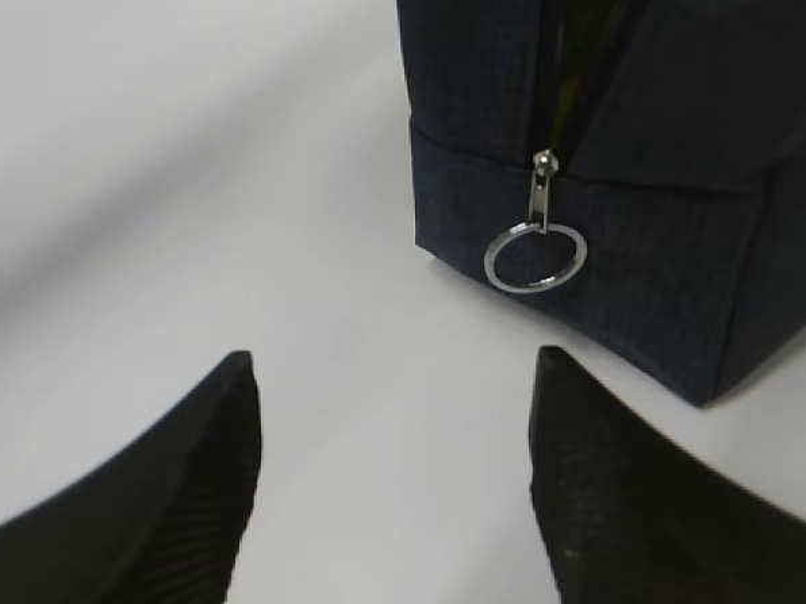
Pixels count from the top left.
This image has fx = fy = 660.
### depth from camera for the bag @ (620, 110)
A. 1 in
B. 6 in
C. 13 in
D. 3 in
B. 6 in

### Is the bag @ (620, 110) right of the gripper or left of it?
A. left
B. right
B. right

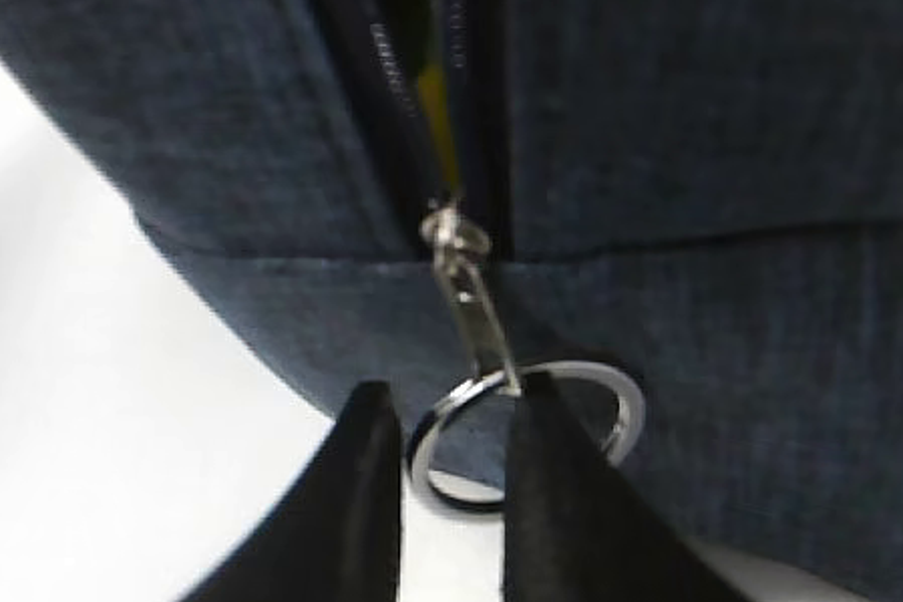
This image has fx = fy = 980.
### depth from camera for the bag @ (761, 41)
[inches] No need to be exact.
3 in

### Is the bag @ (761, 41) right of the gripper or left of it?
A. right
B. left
A. right

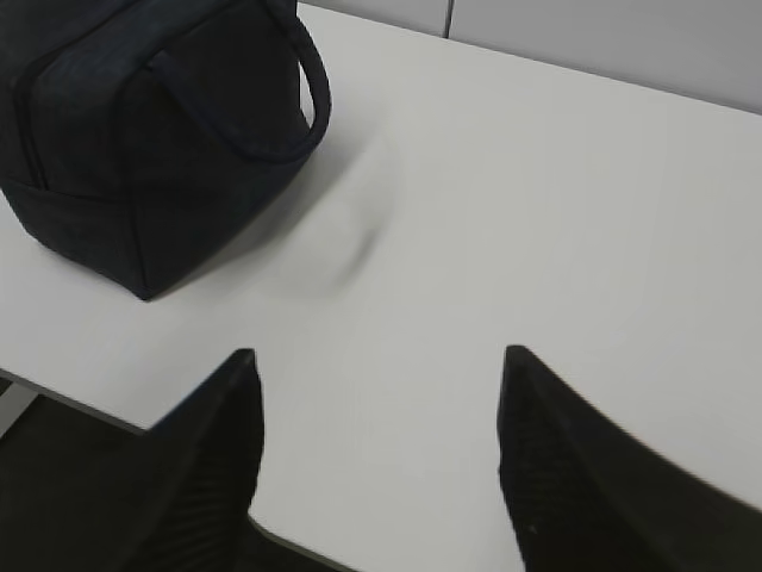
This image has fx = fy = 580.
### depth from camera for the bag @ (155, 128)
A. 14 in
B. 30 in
A. 14 in

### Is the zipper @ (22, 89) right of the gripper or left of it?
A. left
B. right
A. left

